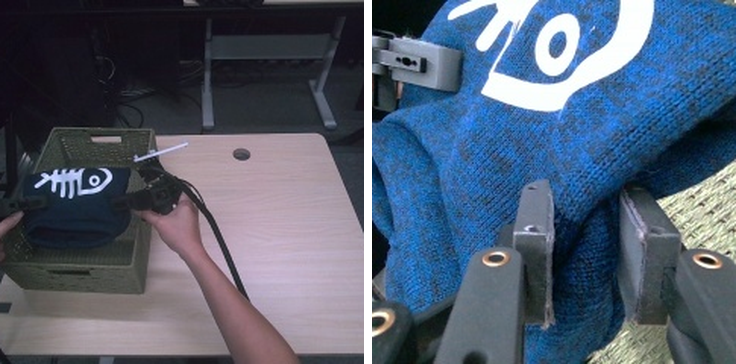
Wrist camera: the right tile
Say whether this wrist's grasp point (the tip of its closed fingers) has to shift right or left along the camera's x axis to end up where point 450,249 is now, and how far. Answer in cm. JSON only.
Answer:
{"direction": "left", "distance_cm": 5.3}

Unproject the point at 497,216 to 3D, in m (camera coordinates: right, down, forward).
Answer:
(-0.021, 0.013, 0.123)

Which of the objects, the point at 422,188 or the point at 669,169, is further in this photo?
the point at 422,188

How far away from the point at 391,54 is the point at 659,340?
0.243m

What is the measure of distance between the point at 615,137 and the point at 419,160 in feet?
0.440

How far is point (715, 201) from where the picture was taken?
0.254 m

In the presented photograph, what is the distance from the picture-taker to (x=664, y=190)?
0.101m

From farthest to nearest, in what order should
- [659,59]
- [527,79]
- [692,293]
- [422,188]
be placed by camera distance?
1. [422,188]
2. [527,79]
3. [659,59]
4. [692,293]

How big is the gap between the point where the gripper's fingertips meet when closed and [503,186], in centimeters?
2.9

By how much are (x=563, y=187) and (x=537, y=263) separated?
0.025 m

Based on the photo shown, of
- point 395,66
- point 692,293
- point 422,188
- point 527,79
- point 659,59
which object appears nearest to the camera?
point 692,293

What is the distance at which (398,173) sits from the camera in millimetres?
173

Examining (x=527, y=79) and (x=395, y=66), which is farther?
(x=395, y=66)

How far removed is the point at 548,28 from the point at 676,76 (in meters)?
0.075

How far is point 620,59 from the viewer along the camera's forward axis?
0.296 ft

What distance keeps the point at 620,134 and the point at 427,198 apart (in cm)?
11.6

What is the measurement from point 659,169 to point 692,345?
0.161 ft

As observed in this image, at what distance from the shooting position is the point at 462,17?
0.672 feet

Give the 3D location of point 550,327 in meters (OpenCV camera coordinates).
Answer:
(-0.001, 0.041, 0.093)

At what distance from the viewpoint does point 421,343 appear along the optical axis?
0.061 m

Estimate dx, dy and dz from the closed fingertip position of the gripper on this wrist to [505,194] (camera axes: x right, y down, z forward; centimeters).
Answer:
(-2.5, -0.2, 1.0)

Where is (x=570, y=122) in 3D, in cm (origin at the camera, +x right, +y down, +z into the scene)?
(0.5, -1.7, 9.6)

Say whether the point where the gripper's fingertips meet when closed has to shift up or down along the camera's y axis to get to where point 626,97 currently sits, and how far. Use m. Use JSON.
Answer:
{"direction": "up", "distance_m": 0.028}

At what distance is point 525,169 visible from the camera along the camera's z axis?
0.115 m

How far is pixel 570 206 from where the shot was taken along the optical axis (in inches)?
3.47

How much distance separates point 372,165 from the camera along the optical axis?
18.9 centimetres

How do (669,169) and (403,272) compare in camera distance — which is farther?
(403,272)
